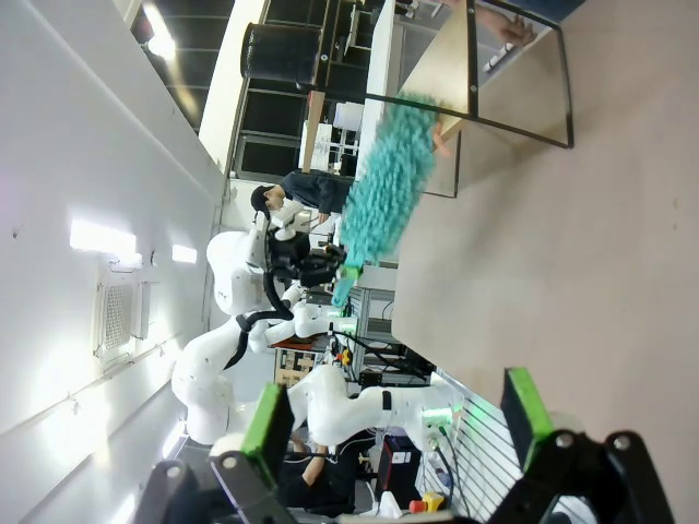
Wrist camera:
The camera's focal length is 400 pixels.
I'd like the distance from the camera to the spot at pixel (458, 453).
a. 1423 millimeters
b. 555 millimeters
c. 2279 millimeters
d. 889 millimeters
d.
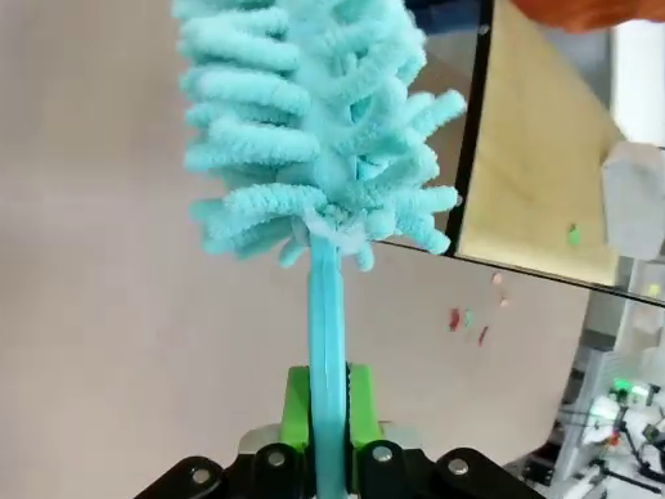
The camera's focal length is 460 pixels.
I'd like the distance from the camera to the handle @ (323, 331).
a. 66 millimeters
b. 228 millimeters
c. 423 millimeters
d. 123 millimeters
d.
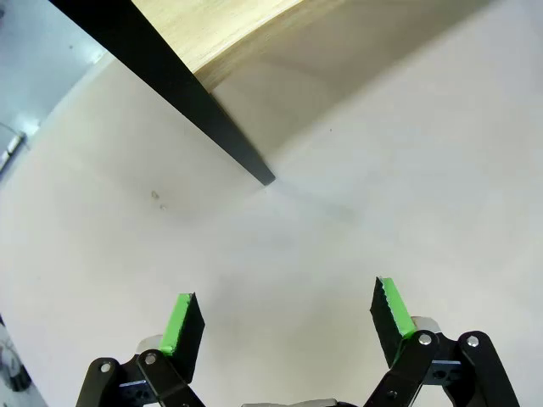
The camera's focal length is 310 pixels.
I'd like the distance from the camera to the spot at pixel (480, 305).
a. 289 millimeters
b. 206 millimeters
b.
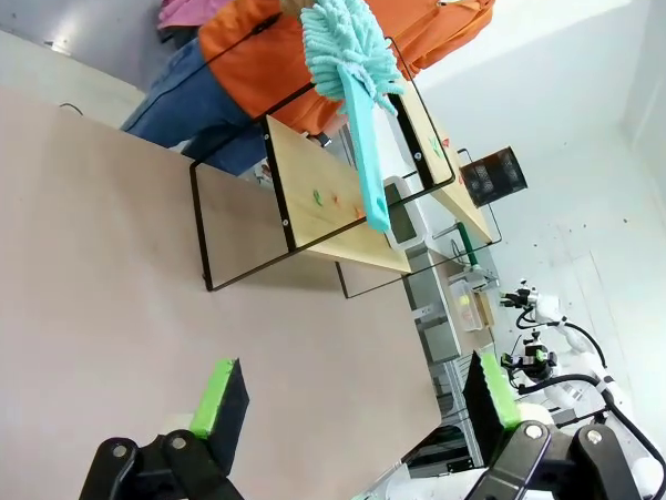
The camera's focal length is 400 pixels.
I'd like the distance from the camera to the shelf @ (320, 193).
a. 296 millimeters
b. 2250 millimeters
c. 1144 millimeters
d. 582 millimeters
d.
